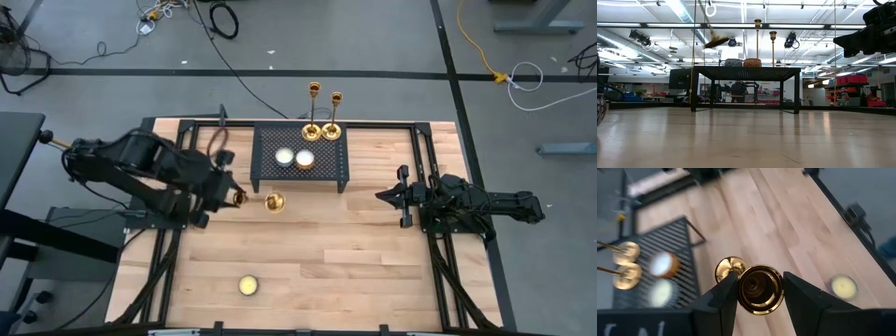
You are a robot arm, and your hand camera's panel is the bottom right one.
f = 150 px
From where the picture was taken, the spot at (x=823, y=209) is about 498 mm away.
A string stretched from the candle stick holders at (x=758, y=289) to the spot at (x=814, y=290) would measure 47 mm.
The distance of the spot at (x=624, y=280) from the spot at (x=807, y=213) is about 555 mm.
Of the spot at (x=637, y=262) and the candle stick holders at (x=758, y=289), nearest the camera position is the candle stick holders at (x=758, y=289).
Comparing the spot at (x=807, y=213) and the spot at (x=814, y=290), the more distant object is the spot at (x=807, y=213).
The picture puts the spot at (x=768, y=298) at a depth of 109 mm.
